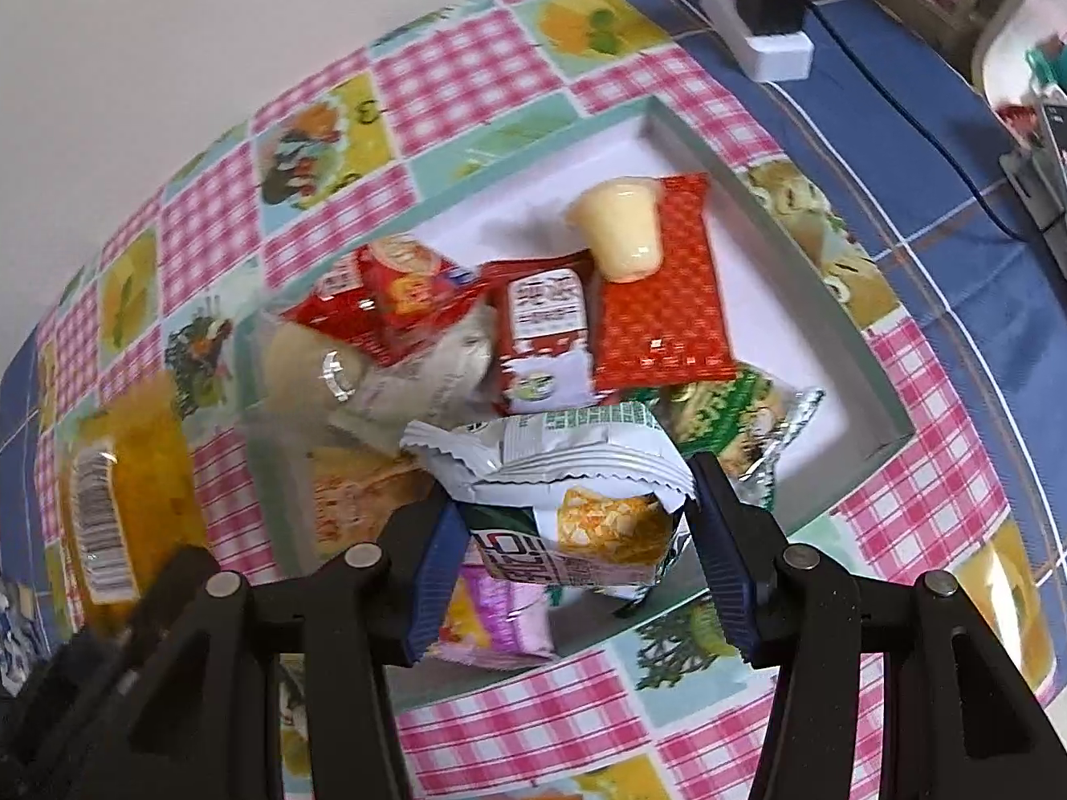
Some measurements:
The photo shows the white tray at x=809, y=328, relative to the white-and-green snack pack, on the right.
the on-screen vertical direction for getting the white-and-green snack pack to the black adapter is up
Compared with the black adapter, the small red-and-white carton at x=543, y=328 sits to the left in the photo.
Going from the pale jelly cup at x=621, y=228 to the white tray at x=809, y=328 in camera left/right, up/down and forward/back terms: 9.4 centimeters right, 4.3 centimeters down and 1.3 centimeters forward.
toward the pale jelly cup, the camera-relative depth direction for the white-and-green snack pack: farther
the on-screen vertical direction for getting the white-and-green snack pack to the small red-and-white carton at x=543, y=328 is up
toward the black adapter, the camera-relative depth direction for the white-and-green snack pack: farther
